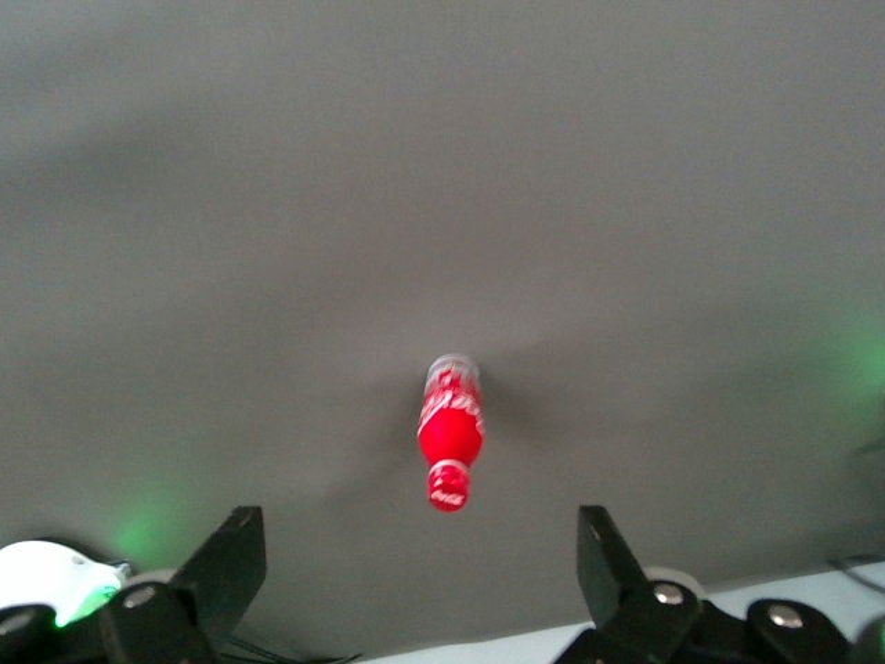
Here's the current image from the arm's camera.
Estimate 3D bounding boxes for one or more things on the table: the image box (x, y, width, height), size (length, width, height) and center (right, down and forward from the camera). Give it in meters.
red coca-cola bottle: [418, 354, 66, 158]; [0.046, 0.033, 0.198]; [0.007, 0.064, 0.425] m

